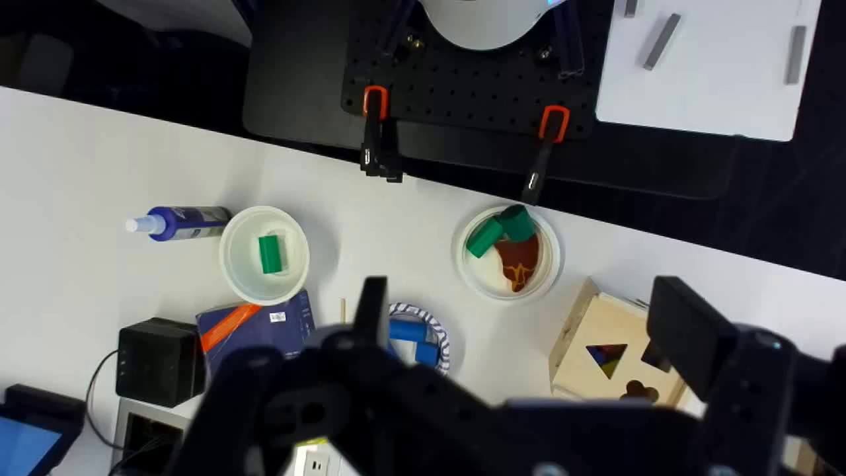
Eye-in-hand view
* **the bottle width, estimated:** 5 cm.
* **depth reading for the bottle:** 70 cm.
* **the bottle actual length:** 15 cm.
